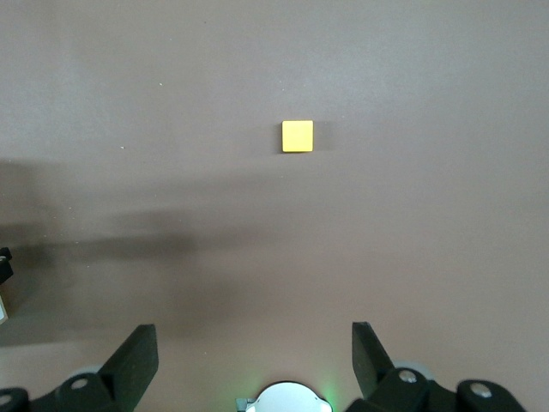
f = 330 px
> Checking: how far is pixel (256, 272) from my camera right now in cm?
approx. 65.9 centimetres
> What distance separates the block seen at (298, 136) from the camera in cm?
approx. 54.8 centimetres
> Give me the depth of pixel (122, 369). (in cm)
approx. 11.5 centimetres
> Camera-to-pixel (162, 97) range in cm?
approx. 58.1 centimetres
